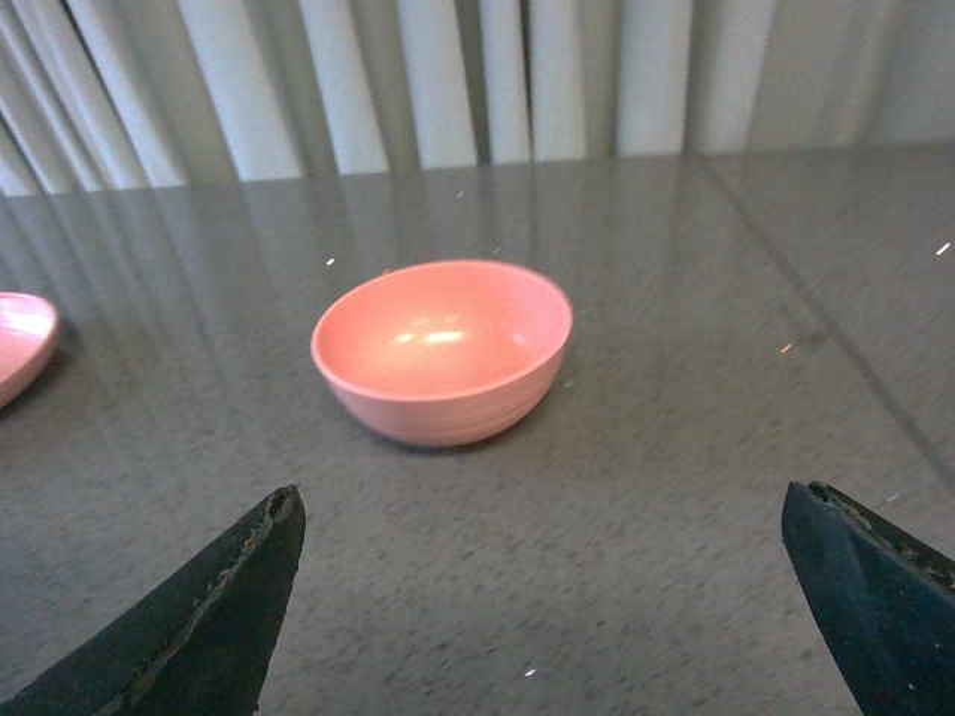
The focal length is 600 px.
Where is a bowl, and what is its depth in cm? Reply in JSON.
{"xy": [443, 351], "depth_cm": 38.0}
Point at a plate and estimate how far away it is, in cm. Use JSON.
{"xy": [18, 342], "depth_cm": 43.7}
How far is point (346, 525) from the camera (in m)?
0.279
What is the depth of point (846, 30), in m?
0.625
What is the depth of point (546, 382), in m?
0.298
